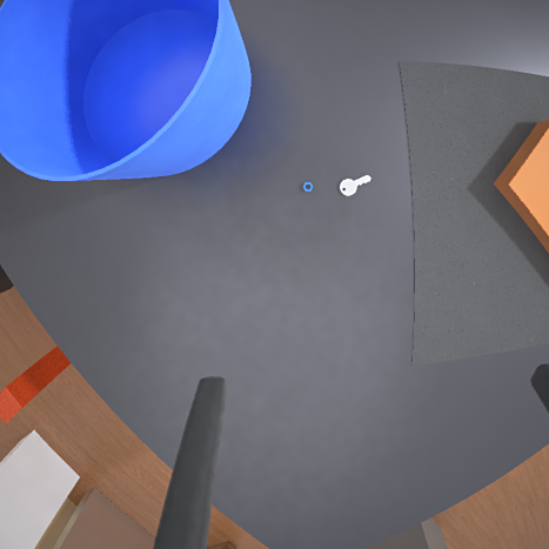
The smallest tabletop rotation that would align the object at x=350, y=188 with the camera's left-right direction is 35 deg.
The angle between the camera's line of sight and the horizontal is 75 deg.
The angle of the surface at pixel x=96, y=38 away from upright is 2 deg.
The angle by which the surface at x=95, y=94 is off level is 0 deg.
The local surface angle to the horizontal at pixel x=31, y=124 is 90 deg.
